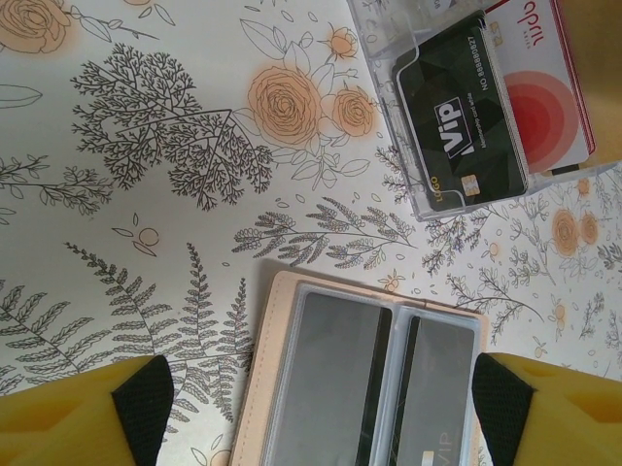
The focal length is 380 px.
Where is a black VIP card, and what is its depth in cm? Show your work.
Position in the image: (463, 125)
Opposite edges: (435, 36), (483, 202)
Span in pixels = √((483 − 435)² + (202 − 36)²) = 173 px
Physical span ≈ 9.2 cm
Distance = focal length × physical span ÷ span in pixels = 380 × 9.2 ÷ 173 = 20.2 cm
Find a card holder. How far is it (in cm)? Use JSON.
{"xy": [335, 397], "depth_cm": 18.0}
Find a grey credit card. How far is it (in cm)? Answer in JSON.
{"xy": [434, 385], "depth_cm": 21.1}
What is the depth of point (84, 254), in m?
0.140
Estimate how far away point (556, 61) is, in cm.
18.5
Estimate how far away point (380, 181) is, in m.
0.215
